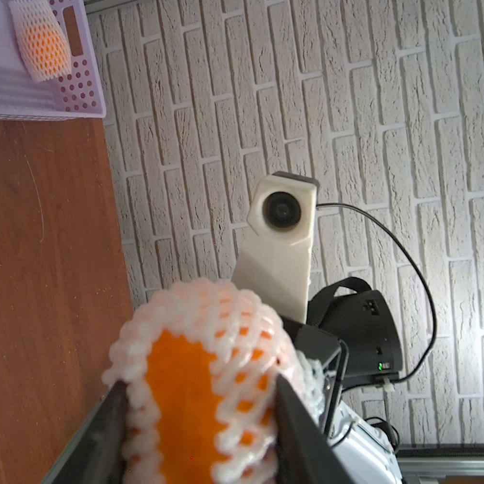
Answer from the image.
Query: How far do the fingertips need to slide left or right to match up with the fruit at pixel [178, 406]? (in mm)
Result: left: 6 millimeters
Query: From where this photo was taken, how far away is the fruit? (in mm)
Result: 79 millimeters
